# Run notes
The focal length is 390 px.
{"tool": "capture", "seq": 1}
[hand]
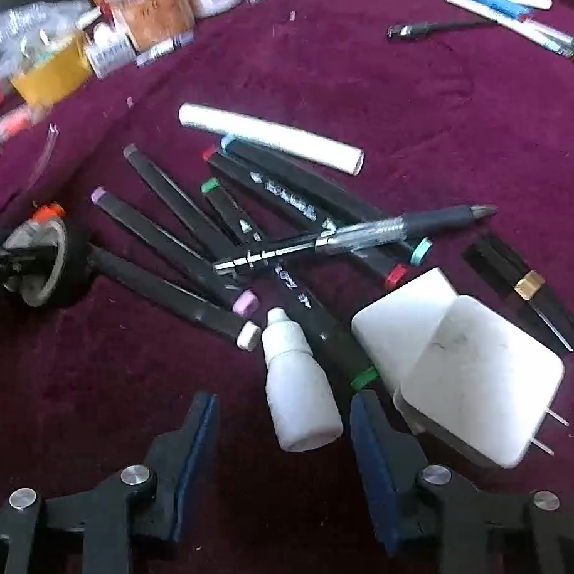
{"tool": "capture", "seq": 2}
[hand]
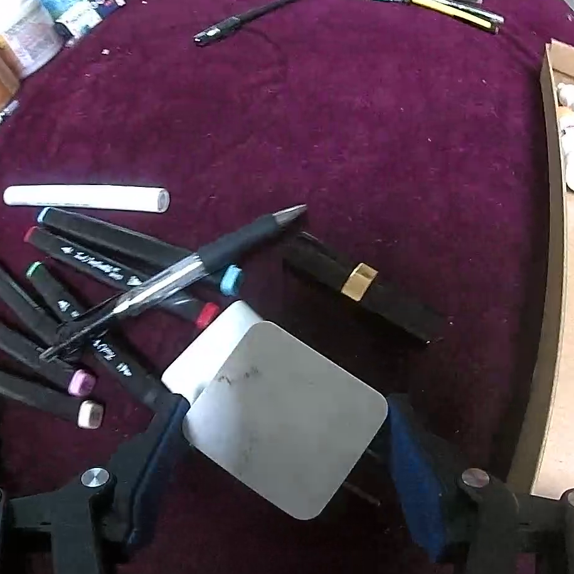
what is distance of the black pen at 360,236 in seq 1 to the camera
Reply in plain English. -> Somewhere near 0.173 meters.
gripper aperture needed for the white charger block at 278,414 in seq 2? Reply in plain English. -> That'd be about 0.045 meters.
